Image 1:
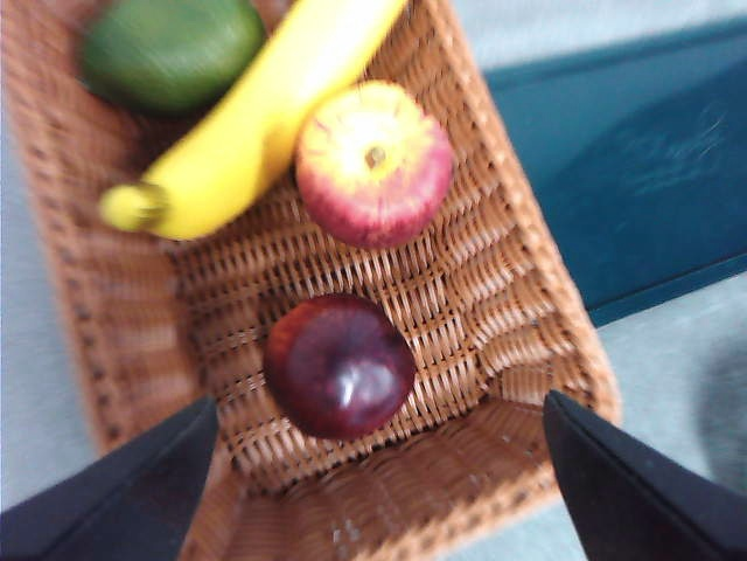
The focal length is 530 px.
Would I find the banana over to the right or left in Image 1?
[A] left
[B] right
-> A
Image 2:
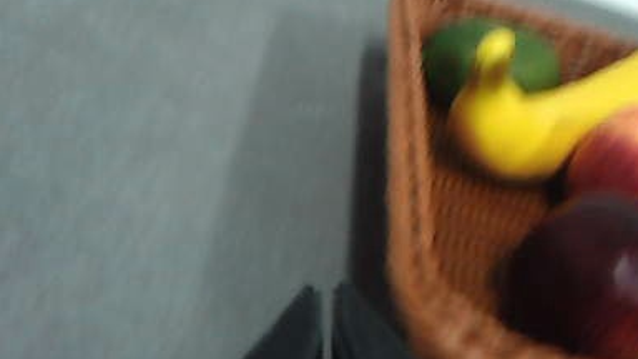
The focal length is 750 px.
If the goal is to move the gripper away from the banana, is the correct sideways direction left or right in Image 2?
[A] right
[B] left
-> B
